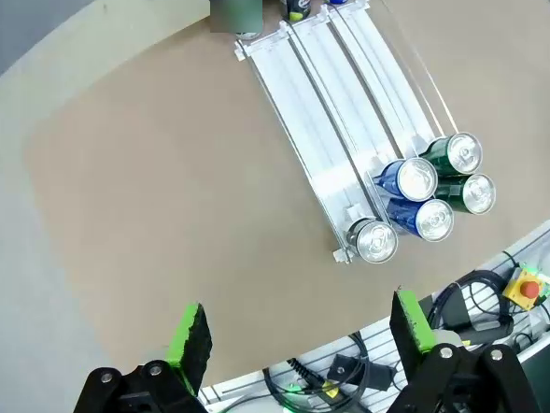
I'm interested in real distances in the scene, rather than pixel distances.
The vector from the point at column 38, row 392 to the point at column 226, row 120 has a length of 1801 mm.
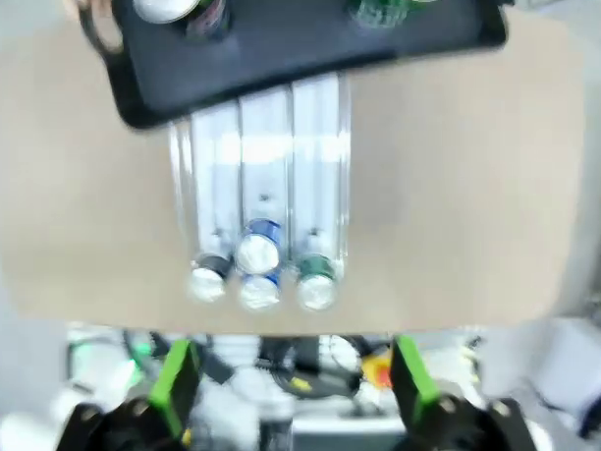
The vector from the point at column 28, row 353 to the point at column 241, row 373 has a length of 1744 mm.
